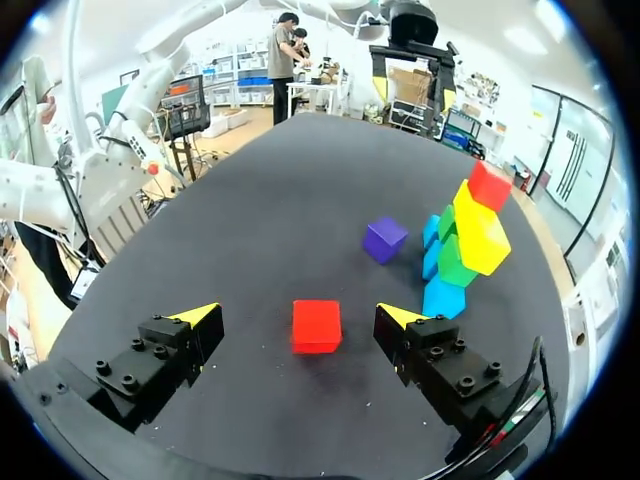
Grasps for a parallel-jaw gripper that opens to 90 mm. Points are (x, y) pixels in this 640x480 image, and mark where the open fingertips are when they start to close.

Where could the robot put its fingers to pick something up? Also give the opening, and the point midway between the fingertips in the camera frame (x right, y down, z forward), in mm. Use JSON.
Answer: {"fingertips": [[360, 234], [390, 266]], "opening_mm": 47, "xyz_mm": [67, 16, 200]}

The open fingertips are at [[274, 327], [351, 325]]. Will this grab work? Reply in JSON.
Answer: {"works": true}

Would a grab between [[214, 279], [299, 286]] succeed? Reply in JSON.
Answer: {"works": false, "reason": "misses"}

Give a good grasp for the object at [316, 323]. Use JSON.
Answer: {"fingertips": [[278, 330], [348, 331]]}

